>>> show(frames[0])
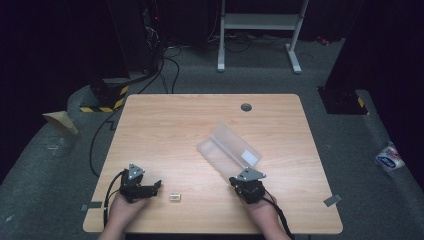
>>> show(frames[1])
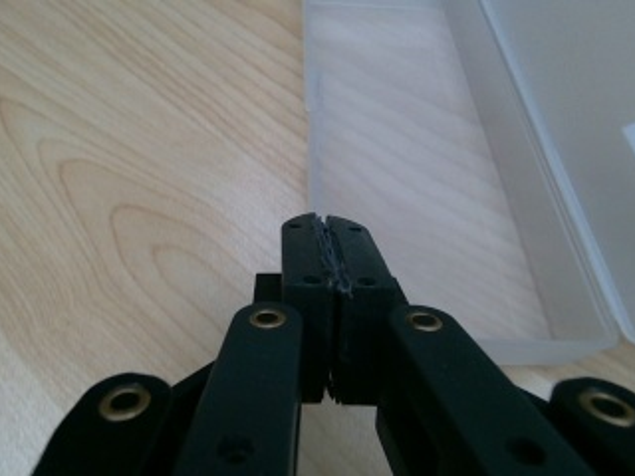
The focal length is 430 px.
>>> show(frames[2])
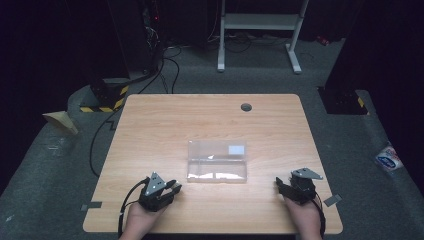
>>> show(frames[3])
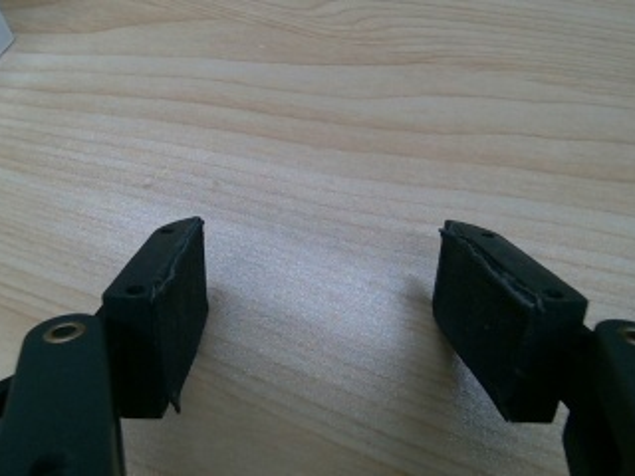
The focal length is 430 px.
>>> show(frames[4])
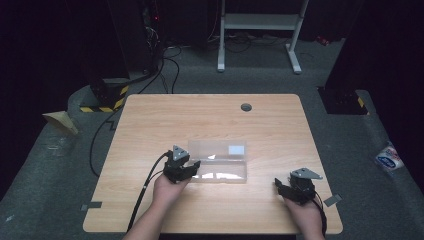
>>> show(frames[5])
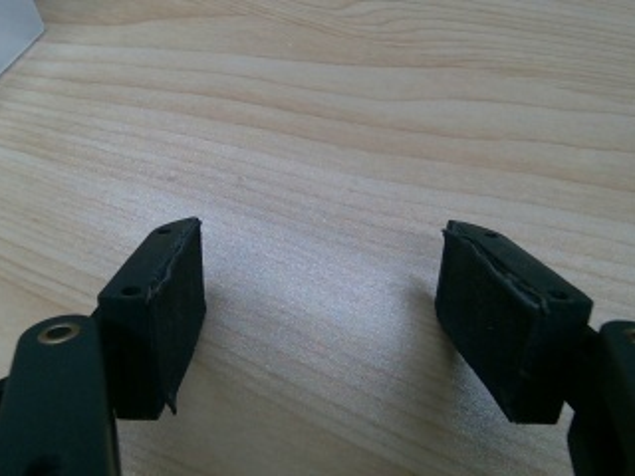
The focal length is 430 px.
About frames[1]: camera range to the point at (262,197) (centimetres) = 14.4
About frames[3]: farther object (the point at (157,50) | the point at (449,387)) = point at (157,50)
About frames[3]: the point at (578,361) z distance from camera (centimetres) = 6.7
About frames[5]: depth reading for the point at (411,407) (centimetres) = 9.8
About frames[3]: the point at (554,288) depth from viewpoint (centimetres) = 6.8
